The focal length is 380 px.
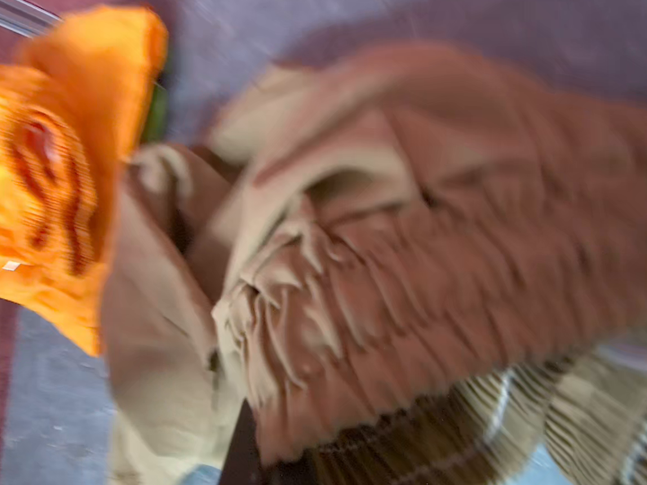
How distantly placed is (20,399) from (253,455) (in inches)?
23.55

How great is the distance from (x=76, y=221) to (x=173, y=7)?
22.3 centimetres

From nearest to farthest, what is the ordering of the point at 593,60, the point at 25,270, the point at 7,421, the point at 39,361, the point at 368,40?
1. the point at 593,60
2. the point at 368,40
3. the point at 25,270
4. the point at 39,361
5. the point at 7,421

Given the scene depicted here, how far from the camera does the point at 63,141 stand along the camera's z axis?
29.1 centimetres

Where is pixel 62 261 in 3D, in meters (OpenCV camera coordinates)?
(-0.238, 0.017, 0.314)

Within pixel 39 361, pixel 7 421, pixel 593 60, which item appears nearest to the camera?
pixel 593 60

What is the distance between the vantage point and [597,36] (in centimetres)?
19.3

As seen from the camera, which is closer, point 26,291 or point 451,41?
point 451,41

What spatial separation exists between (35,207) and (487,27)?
37.9 centimetres

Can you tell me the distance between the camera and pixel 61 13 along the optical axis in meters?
0.503

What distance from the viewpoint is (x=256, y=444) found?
0.262ft

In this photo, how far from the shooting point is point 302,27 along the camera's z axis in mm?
272

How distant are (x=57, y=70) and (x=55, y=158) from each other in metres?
0.114

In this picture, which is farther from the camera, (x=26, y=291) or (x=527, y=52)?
(x=26, y=291)

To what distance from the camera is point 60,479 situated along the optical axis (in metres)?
0.418

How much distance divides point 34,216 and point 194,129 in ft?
0.569

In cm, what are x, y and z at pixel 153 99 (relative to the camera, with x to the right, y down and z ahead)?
(-16.7, -13.0, 33.9)

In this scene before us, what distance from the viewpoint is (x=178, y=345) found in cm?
20.0

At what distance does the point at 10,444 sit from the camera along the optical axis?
491 millimetres

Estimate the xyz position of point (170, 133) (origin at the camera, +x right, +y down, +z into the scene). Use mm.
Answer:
(-150, -99, 343)

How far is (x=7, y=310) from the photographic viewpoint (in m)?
0.527

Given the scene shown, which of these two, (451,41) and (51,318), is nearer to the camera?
(451,41)

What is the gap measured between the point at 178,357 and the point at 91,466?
11.70 inches
